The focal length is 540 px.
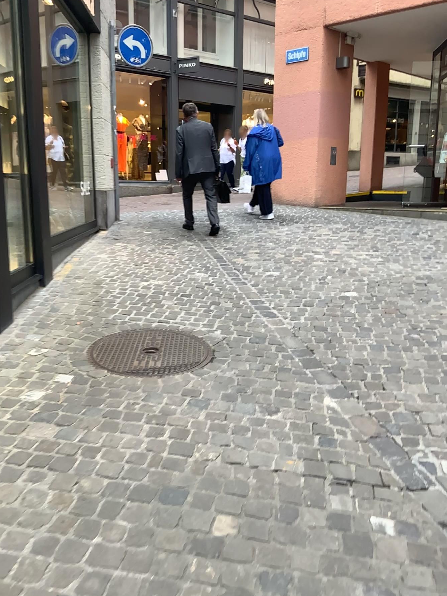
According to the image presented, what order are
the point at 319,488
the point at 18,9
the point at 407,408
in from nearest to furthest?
the point at 319,488 → the point at 407,408 → the point at 18,9

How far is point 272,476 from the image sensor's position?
6.98 feet

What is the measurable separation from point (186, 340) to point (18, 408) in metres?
1.22

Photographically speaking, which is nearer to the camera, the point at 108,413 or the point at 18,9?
the point at 108,413

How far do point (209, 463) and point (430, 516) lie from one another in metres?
0.84

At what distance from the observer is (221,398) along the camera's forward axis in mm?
2734

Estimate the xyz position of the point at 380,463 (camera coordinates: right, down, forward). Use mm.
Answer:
(650, 687, 2254)

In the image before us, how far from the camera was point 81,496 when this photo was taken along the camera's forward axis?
193 cm

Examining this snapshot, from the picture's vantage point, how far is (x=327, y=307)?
4164 mm

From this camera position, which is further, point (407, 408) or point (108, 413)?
point (407, 408)

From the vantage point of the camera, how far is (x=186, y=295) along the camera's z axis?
4.35 meters

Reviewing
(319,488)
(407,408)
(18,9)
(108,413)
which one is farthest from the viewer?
(18,9)

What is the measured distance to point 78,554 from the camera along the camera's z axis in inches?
66.1

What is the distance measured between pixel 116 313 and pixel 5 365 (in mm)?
1071

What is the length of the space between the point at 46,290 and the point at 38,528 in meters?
2.74

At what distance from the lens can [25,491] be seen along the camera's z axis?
1947 mm

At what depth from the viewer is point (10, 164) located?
4.01 m

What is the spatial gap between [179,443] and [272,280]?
2.74 metres

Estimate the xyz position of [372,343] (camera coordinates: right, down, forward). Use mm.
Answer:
(969, 292, 3504)

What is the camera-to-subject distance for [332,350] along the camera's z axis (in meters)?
3.38

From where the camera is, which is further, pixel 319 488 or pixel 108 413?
pixel 108 413

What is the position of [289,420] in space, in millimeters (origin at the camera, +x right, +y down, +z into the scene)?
(312, 579, 2547)

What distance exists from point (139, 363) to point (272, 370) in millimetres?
766
